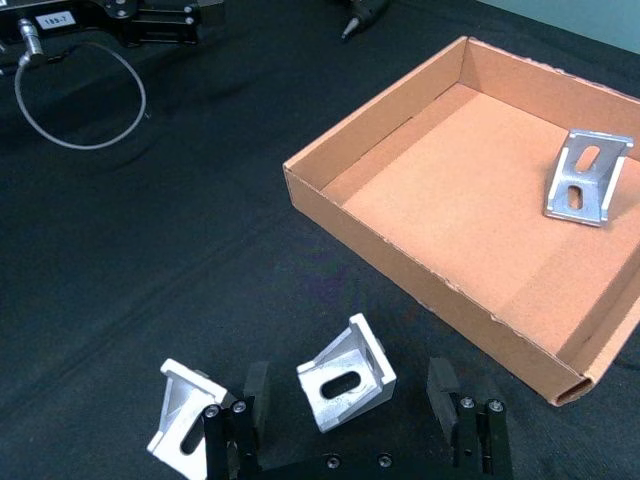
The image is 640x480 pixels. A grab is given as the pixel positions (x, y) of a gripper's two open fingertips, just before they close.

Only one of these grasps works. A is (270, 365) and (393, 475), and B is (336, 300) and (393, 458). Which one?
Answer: B

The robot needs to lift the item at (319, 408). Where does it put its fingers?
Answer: [[299, 325], [428, 419]]

